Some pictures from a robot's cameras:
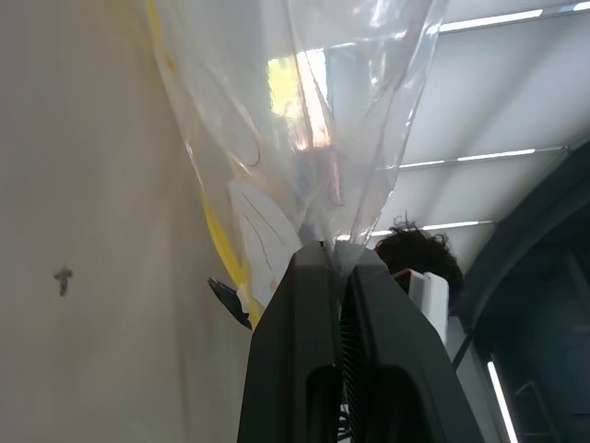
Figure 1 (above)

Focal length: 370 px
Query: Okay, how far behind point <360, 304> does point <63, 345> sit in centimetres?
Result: 4.5 cm
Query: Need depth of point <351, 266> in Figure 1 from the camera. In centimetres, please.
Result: 8.1 cm
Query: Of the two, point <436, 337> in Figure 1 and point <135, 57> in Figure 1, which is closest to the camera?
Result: point <436, 337> in Figure 1
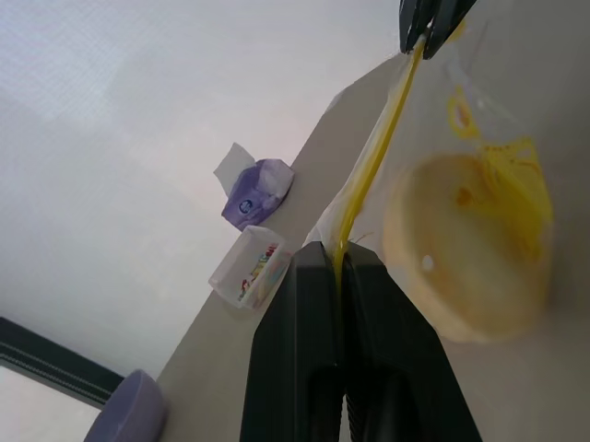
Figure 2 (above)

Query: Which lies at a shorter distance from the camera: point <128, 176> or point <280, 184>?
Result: point <280, 184>
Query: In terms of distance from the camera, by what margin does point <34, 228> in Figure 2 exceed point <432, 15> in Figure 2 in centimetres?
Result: 60.4 cm
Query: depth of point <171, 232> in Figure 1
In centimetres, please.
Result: 19.7 cm
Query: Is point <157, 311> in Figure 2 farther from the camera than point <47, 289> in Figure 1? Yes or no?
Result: yes
